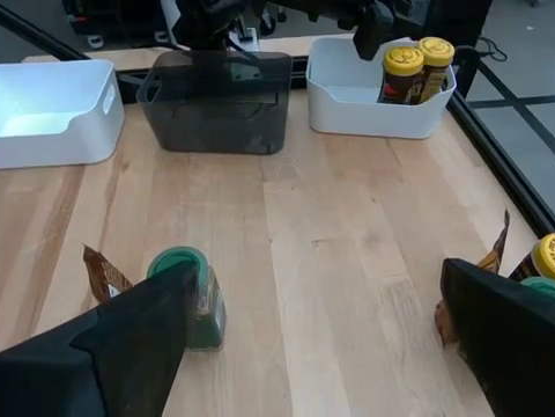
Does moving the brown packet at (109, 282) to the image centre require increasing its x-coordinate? yes
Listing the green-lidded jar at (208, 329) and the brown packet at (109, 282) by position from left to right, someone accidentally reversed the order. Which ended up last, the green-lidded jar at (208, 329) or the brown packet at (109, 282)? the brown packet
